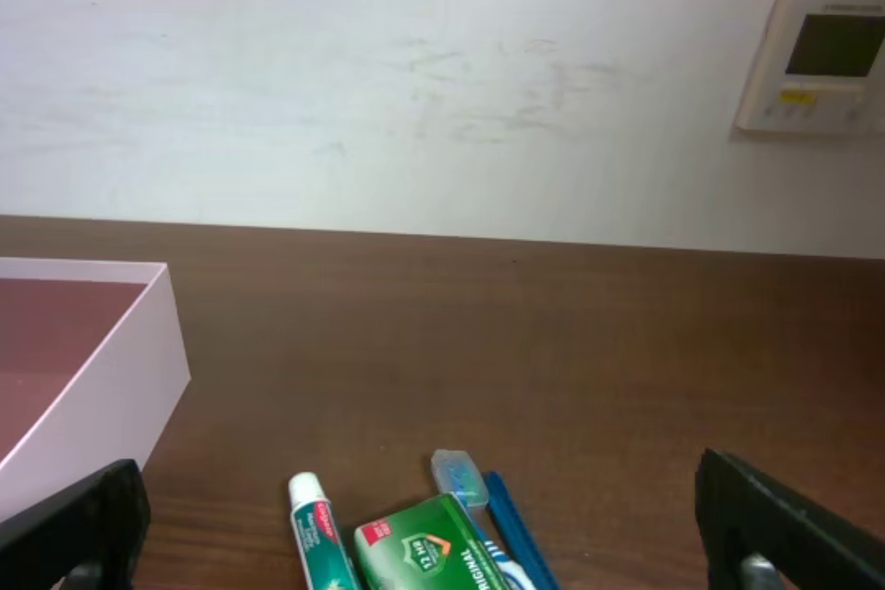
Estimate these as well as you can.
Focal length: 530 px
### What move in the plane normal to the approach direction makes the tool tip face the green packet at <418, 548> head-on? Tell me briefly.
Shift it 1 cm right and 13 cm down.

### I need the approach-axis distance from the fingertips to the green packet at <418, 548>. Tell me briefly.
Around 10 cm to go.

